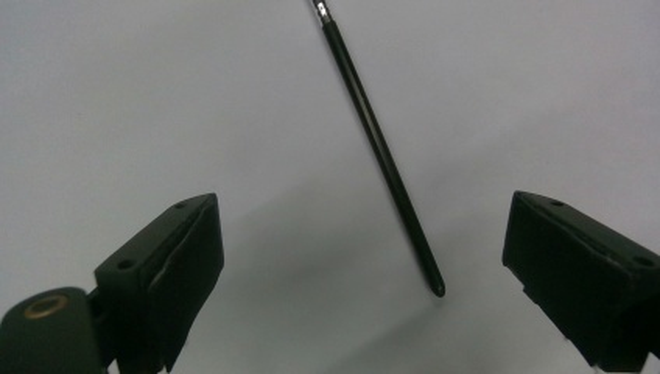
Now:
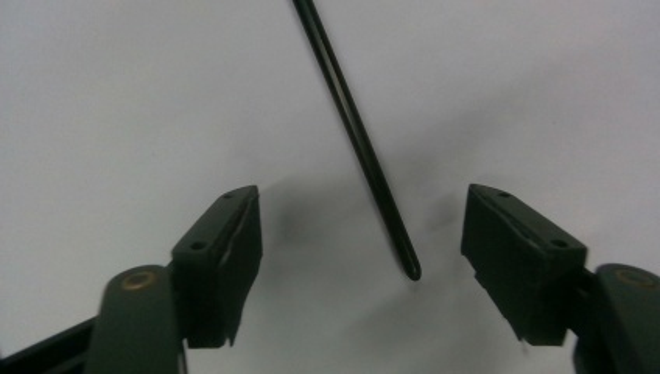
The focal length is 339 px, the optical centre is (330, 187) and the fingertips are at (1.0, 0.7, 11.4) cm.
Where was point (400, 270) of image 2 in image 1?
[424, 284]
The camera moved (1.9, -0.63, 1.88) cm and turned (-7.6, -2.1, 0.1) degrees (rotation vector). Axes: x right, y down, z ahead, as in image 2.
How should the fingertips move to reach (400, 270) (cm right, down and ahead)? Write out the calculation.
In image 1: (424, 284)
Lens distortion: small
Corrected for the turn = (424, 284) rotated by (7.6, 2.1, -0.1) degrees = (435, 237)
Shift in x = 435 − 400 = 35 px
Pixels from centre = 435 − 330 = 105 px
Depth = (focal length × move right − pixels from centre × move ahead) / shift = (339 × 1.9 − 105 × 1.88) / 35 = (644.1 − 197.4) / 35 = 446.7 / 35 = 12.8 cm
Right of the camera = (x − centre x) × depth / focal length = (400 − 330) × 12.8 / 339 = 2.6 cm
Down from the camera = (y − centre y) × depth / focal length = (270 − 187) × 12.8 / 339 = 3.1 cm
From the fingertips = (right, down, depth) − fingertips = (2.6, 3.1, 12.8) − (1.0, 0.7, 11.4) = (1.6, 2.4, 1.4) cm
Would closing now pinch that exact spot? no
